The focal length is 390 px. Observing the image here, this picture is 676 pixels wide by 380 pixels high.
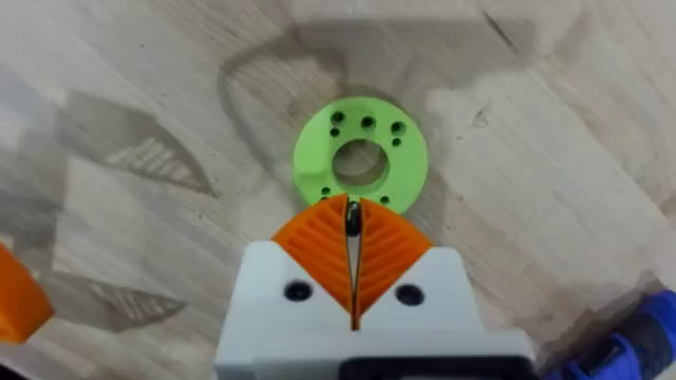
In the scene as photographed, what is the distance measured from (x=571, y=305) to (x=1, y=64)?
1.429 feet

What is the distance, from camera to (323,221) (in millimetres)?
171

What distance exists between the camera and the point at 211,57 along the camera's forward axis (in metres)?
0.240

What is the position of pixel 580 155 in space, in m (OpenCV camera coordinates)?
(0.163, -0.020, 0.265)

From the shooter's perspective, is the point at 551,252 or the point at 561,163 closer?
the point at 561,163

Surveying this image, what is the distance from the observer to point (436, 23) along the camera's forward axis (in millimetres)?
235

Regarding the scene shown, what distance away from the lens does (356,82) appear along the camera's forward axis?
0.246m

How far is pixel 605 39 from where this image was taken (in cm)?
24.0

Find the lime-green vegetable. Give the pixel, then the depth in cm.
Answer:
(360, 159), 26.1 cm

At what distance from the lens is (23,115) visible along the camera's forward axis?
0.251 m

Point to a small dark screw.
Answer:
(354,215)

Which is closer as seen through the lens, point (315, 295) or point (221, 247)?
point (315, 295)

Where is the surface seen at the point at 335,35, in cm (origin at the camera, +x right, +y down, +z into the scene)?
(-0.4, -9.2, 23.7)

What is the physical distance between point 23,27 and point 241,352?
247mm

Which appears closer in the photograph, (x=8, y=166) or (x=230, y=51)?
(x=230, y=51)

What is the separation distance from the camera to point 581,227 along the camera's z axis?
284mm

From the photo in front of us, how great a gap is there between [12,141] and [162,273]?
132mm

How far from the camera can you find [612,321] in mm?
313

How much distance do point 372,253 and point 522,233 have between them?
17.3cm
